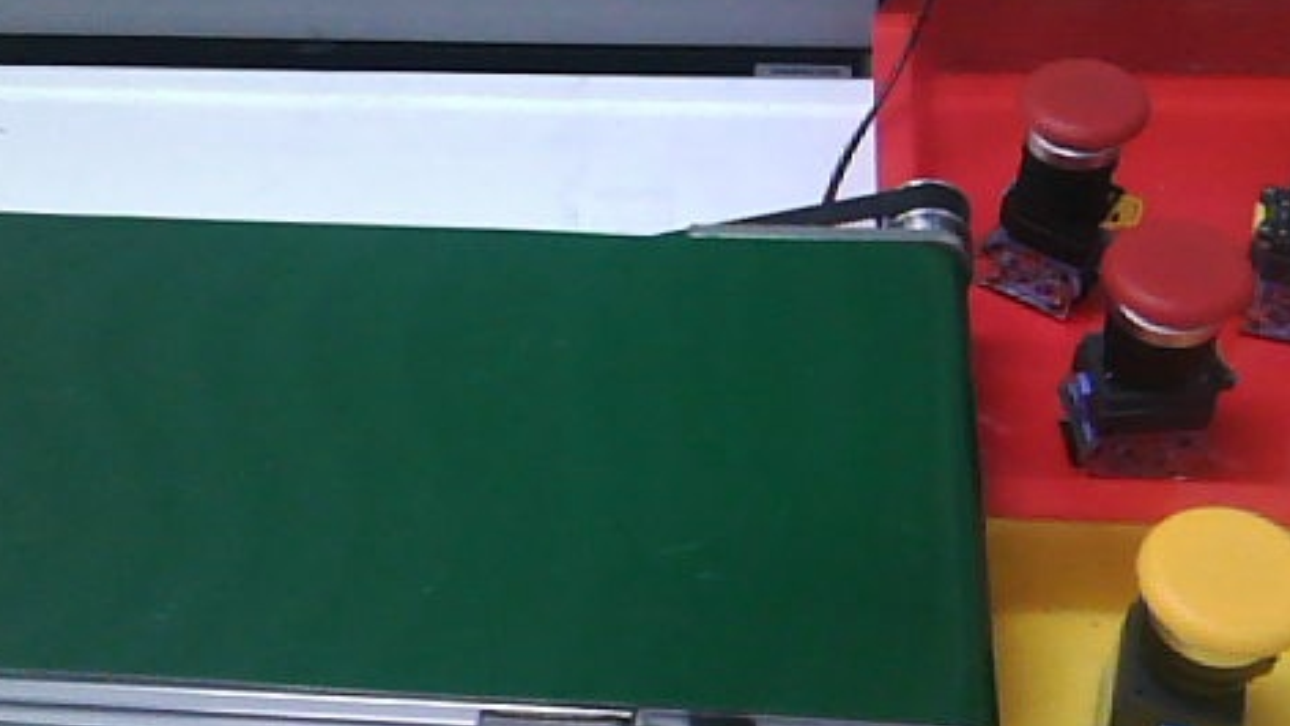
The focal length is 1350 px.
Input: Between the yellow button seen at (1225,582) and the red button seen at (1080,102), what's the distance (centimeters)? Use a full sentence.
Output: In the real scene, the yellow button seen at (1225,582) and the red button seen at (1080,102) are separated by 16.8 centimeters, point to point.
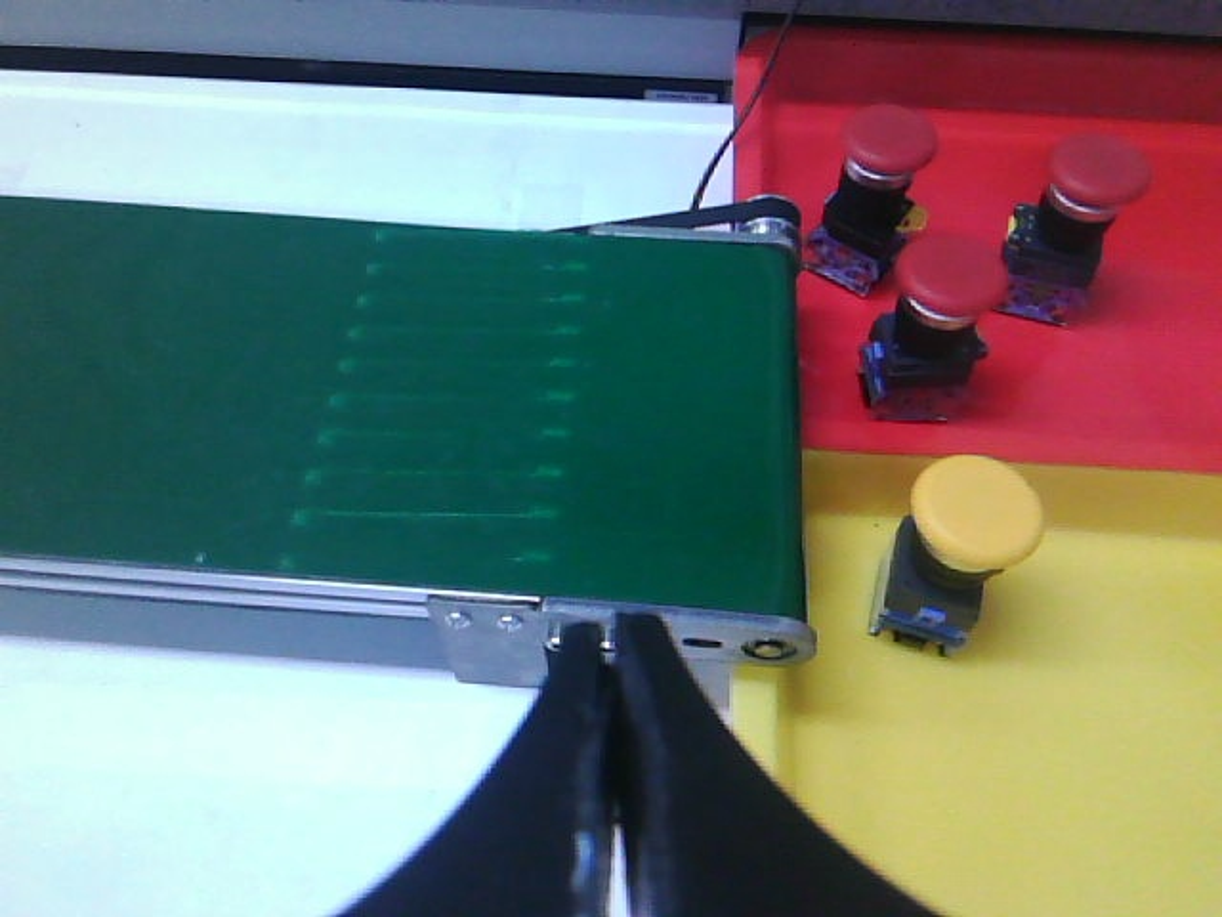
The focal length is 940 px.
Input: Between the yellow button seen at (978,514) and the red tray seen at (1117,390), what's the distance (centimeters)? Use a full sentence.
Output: In the real scene, the yellow button seen at (978,514) and the red tray seen at (1117,390) are separated by 16.5 centimeters, point to point.
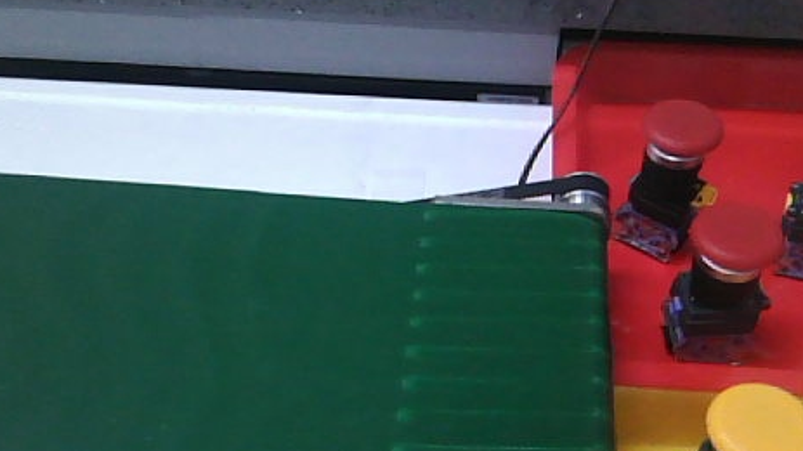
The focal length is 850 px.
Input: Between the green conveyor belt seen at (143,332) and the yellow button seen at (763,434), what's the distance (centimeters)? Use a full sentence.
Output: In the real scene, the green conveyor belt seen at (143,332) and the yellow button seen at (763,434) are separated by 23.5 centimeters, point to point.
